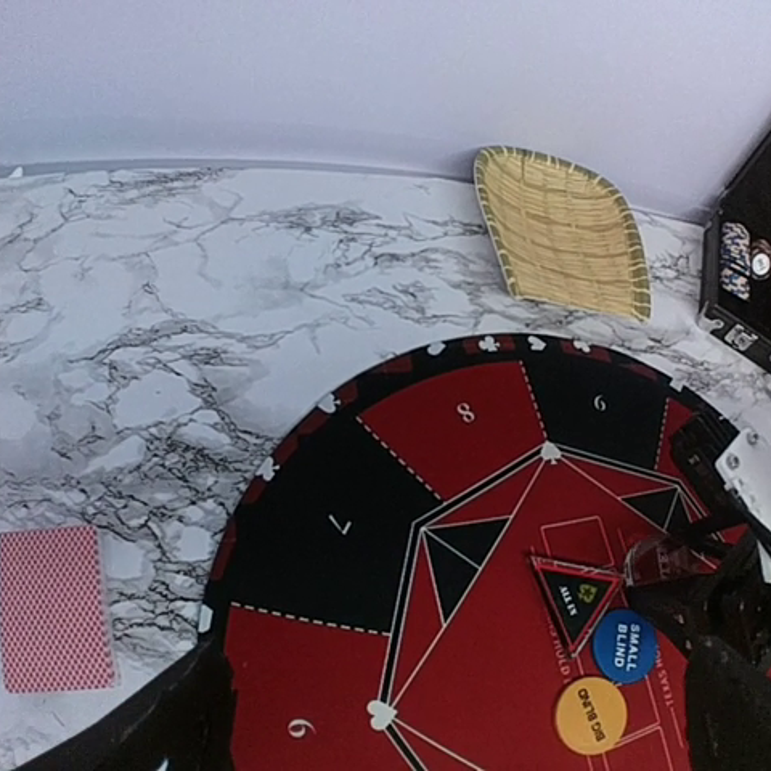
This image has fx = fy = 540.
As the wrist camera sees it, which direction, right or left, brings the gripper toward contact with the all-in triangle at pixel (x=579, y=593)?
A: right
B: left
A: right
In Hebrew reading order, which of the red-backed card at pixel (x=53, y=622) or the all-in triangle would be read last?
A: the red-backed card
B: the all-in triangle
A: the red-backed card
If you edit the photo so the red-backed card at pixel (x=53, y=622) and the blue disc trade places, would the blue disc then be on the right or left of the red-backed card at pixel (x=53, y=622)?
A: right
B: left
B: left
If two balls were rolled at equal speed straight from the camera, one to the blue disc and one to the red-backed card at pixel (x=53, y=622), which object would be hit later, the red-backed card at pixel (x=53, y=622) or the blue disc?
A: the blue disc
B: the red-backed card
A: the blue disc
Where, left or right, would the blue disc be in a top-bottom flipped copy of the picture?
A: left
B: right
B: right
